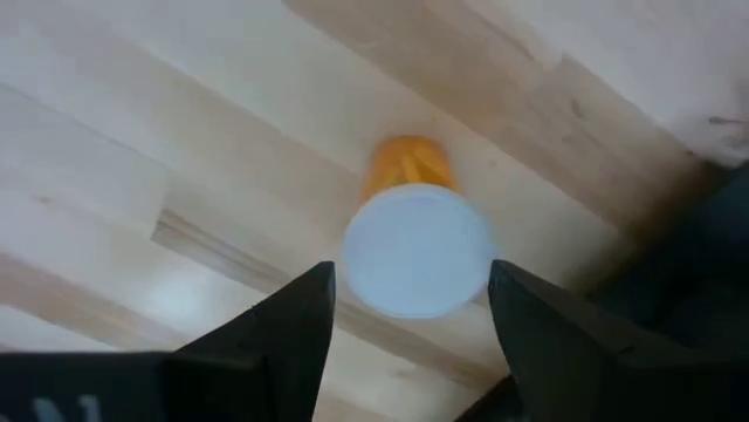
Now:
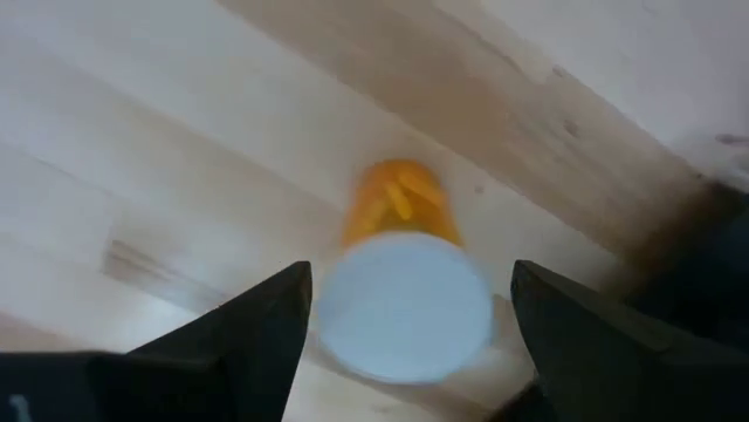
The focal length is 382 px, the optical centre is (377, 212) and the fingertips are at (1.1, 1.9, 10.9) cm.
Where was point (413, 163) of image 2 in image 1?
[428, 140]
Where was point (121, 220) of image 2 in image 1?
[171, 190]
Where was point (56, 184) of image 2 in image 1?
[116, 157]
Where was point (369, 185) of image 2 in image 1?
[386, 156]
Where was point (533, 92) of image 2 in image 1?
[544, 77]
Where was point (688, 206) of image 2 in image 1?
[681, 182]
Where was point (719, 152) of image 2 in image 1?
[709, 132]
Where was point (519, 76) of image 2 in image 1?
[532, 63]
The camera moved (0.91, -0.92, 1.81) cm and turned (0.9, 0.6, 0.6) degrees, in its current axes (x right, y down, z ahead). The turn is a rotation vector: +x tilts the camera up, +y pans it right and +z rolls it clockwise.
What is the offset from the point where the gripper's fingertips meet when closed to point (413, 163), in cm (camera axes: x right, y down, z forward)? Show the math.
Same point in image 1: (428, 140)
Lens distortion: small
With the camera's turn undone = (428, 140) rotated by (-0.9, -0.6, -0.6) degrees = (423, 146)
Parallax in y = 146 - 163 = -17 px
Pixels from centre = 146 - 212 = -66 px
Depth = (focal length * move down - pixels from centre * move ahead) / parallax = (382 * (-0.92) - (-66) * 1.81) / (-17) = (-351.44 - (-119.46)) / (-17) = -231.98 / (-17) = 13.6 cm
Right of the camera = (x - centre x) * depth / focal length = (413 - 377) * 13.6 / 382 = 1.3 cm
Down from the camera = (y - centre y) * depth / focal length = (163 - 212) * 13.6 / 382 = -1.7 cm
Offset = (right, down, depth) - fingertips = (1.3, -1.7, 13.6) - (1.1, 1.9, 10.9) = (0.2, -3.6, 2.7) cm
Between the fingers? no
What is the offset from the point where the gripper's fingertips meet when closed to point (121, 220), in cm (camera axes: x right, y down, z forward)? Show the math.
Same point in image 1: (171, 190)
Lens distortion: small
With the camera's turn undone = (171, 190) rotated by (-0.9, -0.6, -0.6) degrees = (166, 198)
Parallax in x = 166 - 121 = 45 px
Pixels from centre = 166 - 377 = -211 px
Depth = (focal length * move right - pixels from centre * move ahead) / parallax = (382 * 0.91 - (-211) * 1.81) / 45 = (347.62 - (-381.91)) / 45 = 729.53 / 45 = 16.2 cm
Right of the camera ~ -11.0 cm
Down from the camera ~ 0.4 cm
Offset = (right, down, depth) - fingertips = (-11.0, 0.4, 16.2) - (1.1, 1.9, 10.9) = (-12.1, -1.5, 5.3) cm
Between the fingers? no
